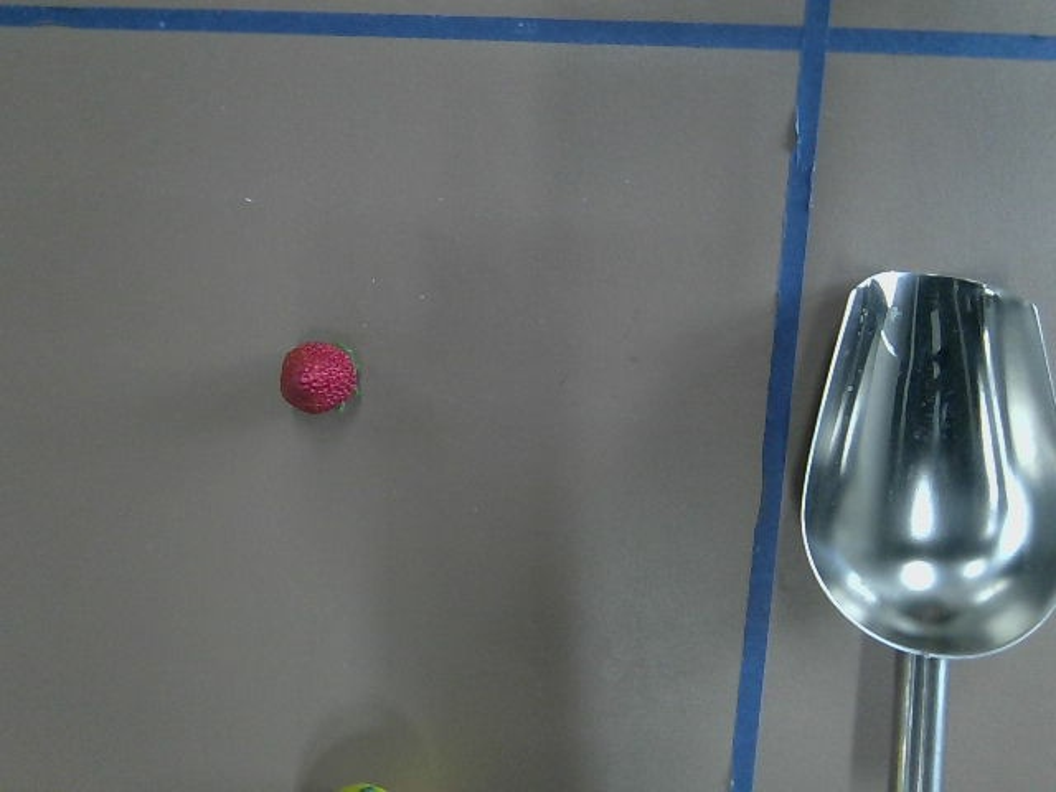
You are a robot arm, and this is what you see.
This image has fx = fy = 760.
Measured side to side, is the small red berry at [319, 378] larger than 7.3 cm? no
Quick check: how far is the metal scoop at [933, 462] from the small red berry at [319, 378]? ~25.1 cm
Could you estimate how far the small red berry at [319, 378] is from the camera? ~32.2 cm
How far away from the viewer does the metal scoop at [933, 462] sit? ~30.1 cm
